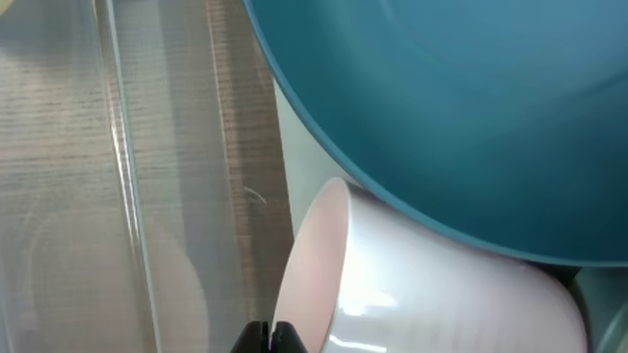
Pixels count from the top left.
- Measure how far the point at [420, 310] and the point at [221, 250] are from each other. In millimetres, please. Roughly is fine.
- 100 mm.
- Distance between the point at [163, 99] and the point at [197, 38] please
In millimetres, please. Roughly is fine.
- 30 mm.
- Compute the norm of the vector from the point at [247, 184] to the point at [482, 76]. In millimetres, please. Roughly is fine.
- 101 mm.
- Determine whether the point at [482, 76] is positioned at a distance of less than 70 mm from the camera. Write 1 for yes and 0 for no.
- 0
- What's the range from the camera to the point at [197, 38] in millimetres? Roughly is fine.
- 188 mm.
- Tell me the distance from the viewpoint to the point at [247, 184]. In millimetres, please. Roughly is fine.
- 193 mm.
